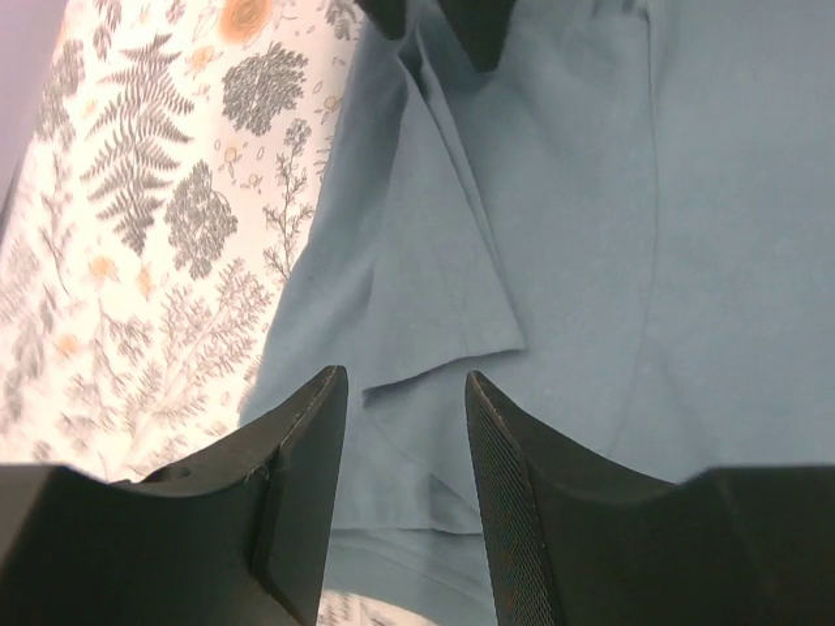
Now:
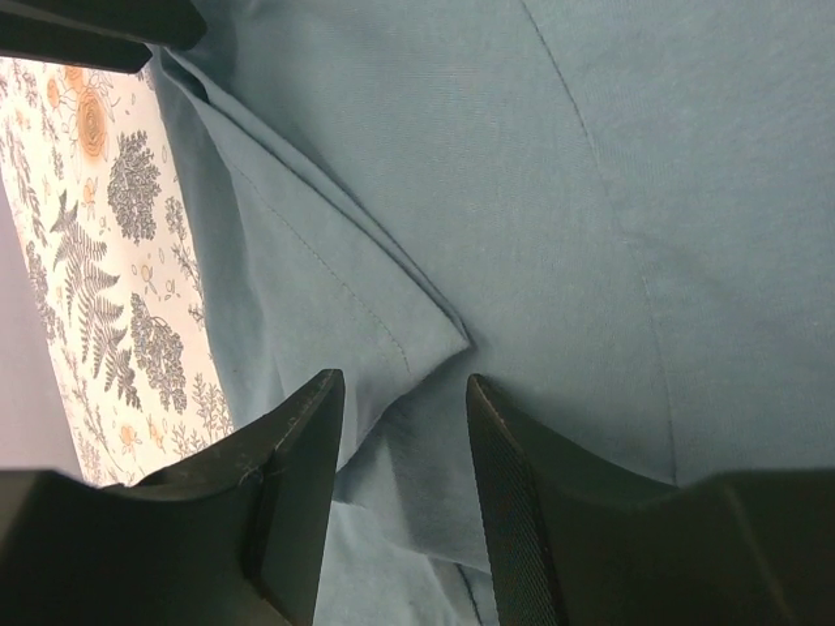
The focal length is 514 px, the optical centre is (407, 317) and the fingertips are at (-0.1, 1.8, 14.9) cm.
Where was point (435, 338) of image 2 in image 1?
[508, 330]
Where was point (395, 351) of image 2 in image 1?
[473, 328]
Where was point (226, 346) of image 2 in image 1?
[316, 258]
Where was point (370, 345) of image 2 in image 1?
[453, 316]
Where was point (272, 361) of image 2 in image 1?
[356, 289]
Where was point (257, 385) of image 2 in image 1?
[322, 296]
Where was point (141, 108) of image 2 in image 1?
[315, 41]
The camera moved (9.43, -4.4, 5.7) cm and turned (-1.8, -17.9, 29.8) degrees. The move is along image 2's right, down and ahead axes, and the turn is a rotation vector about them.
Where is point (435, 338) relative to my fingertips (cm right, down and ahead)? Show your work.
Match in image 1: (508, 330)
Lens distortion: small
Corrected for the turn = (508, 330) rotated by (1.8, 17.9, -29.8) degrees = (672, 212)
Parallax in x = 672 − 435 = 237 px
Pixels from centre = 672 − 407 = 265 px
Depth = (focal length × move right − pixels from centre × move ahead) / parallax = (514 × 9.43 − 265 × 5.7) / 237 = (4847.02 − 1510.5) / 237 = 3336.52 / 237 = 14.1 cm
Right of the camera = (x − centre x) × depth / focal length = (435 − 407) × 14.1 / 514 = 0.8 cm
Down from the camera = (y − centre y) × depth / focal length = (338 − 317) × 14.1 / 514 = 0.6 cm
From the fingertips = (right, down, depth) − fingertips = (0.8, 0.6, 14.1) − (-0.1, 1.8, 14.9) = (0.9, -1.2, -0.8) cm
Between the fingers? maybe
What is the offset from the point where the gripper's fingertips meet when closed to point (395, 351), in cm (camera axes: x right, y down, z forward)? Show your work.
Match in image 1: (473, 328)
Lens distortion: small
Corrected for the turn = (473, 328) rotated by (1.8, 17.9, -29.8) degrees = (633, 231)
Parallax in x = 633 − 395 = 238 px
Pixels from centre = 633 − 407 = 226 px
Depth = (focal length × move right − pixels from centre × move ahead) / parallax = (514 × 9.43 − 226 × 5.7) / 238 = (4847.02 − 1288.2) / 238 = 3558.82 / 238 = 15.0 cm
Right of the camera = (x − centre x) × depth / focal length = (395 − 407) × 15.0 / 514 = -0.4 cm
Down from the camera = (y − centre y) × depth / focal length = (351 − 317) × 15.0 / 514 = 1.0 cm
From the fingertips = (right, down, depth) − fingertips = (-0.4, 1.0, 15.0) − (-0.1, 1.8, 14.9) = (-0.3, -0.8, 0.1) cm
Between the fingers? maybe
